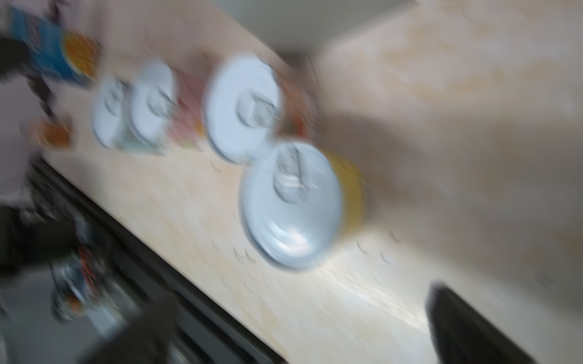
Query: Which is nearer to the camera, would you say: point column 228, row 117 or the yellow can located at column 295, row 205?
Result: the yellow can located at column 295, row 205
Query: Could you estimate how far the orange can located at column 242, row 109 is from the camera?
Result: 188 mm
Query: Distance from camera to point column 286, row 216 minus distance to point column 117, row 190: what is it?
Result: -230 mm
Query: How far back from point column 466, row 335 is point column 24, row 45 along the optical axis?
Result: 94 mm
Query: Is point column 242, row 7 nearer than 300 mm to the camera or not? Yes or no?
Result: yes
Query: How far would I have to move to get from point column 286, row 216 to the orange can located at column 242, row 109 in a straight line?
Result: 80 mm
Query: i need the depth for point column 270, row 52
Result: 252 mm
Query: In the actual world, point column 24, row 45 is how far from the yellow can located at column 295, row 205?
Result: 205 mm
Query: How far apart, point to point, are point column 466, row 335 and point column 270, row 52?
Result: 249 mm
